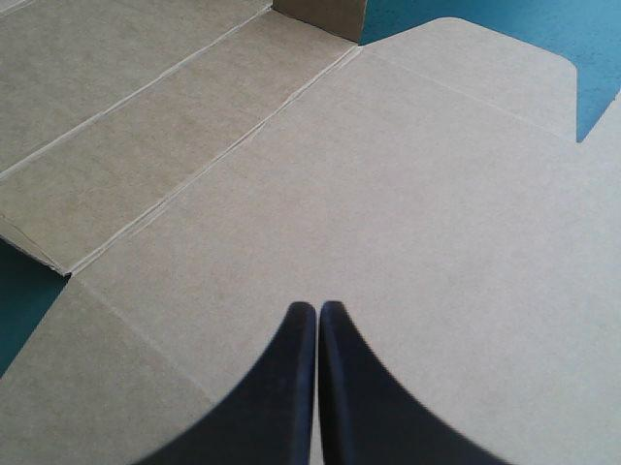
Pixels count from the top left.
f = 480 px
### In terms of distance to the camera, which is greater: point (369, 49) or point (57, 413)?
A) point (369, 49) B) point (57, 413)
A

### Give me the depth of point (537, 131).
A) 0.244 m B) 0.172 m C) 0.347 m
C

### How far off is point (137, 90) from point (369, 49)?
A) 0.270 m B) 0.094 m C) 0.133 m D) 0.190 m
D

